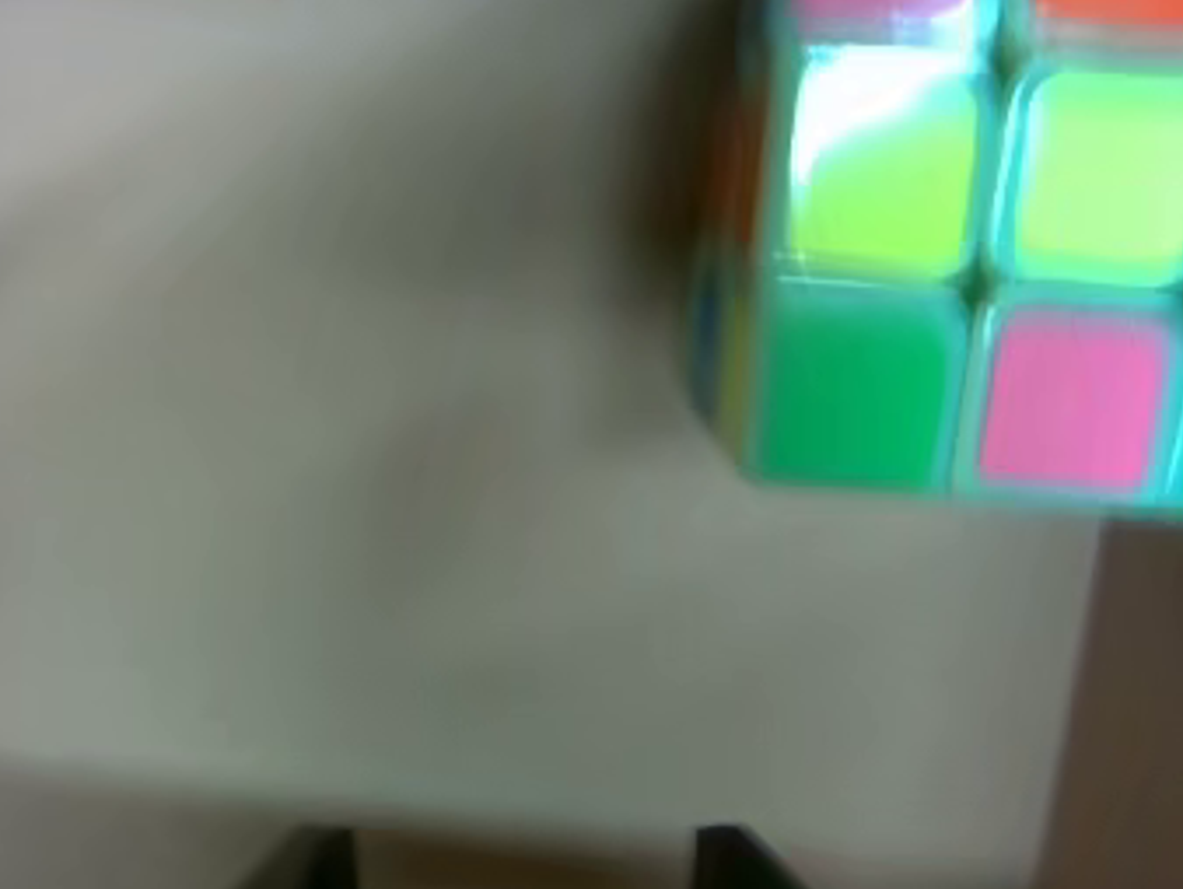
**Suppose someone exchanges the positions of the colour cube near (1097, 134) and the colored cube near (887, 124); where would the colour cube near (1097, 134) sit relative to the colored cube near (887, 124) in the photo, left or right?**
left

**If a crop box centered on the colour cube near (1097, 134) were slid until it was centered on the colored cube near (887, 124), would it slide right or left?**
left

